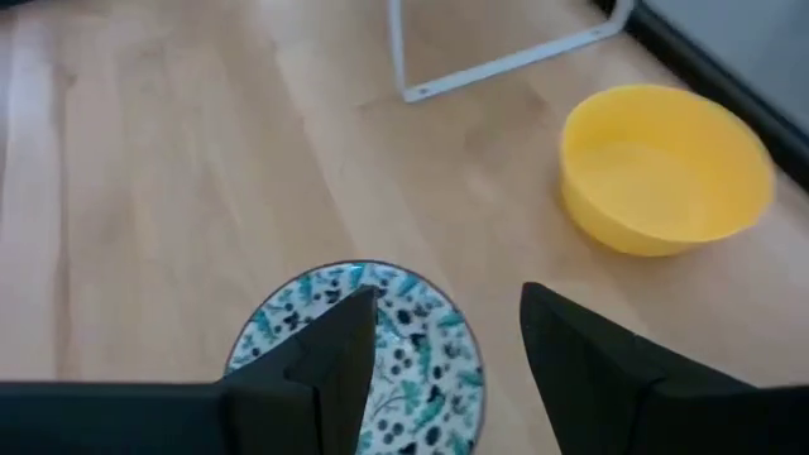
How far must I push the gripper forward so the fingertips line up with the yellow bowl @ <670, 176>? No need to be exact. approximately 19 centimeters
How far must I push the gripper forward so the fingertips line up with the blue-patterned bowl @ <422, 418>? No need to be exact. approximately 7 centimeters
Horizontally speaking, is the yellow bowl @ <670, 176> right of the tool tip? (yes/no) yes
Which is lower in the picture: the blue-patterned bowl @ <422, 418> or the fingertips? the blue-patterned bowl @ <422, 418>
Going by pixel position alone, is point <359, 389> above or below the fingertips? below
